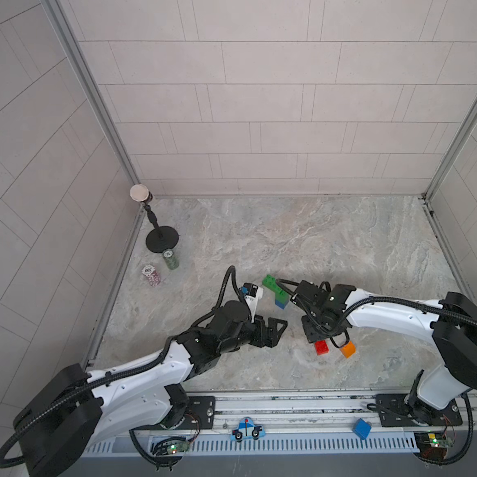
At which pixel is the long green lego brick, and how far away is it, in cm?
(268, 280), 87.1 cm
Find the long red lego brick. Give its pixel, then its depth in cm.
(321, 348), 82.1 cm
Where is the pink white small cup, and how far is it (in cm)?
(153, 277), 92.4 cm
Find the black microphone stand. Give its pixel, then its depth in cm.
(164, 239), 106.0 cm
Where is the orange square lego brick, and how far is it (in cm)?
(349, 350), 82.6 cm
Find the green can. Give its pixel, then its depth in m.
(172, 260), 0.964 m
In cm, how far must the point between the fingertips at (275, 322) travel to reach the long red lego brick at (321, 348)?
14.8
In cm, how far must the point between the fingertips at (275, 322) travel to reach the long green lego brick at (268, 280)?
12.1
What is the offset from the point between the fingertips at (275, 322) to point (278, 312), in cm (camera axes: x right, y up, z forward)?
0.8, -0.3, 9.6
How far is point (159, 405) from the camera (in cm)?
59.5
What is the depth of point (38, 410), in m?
0.415
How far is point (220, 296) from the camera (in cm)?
62.1
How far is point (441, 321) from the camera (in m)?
0.466
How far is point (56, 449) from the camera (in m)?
0.387
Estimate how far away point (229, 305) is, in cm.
64.4
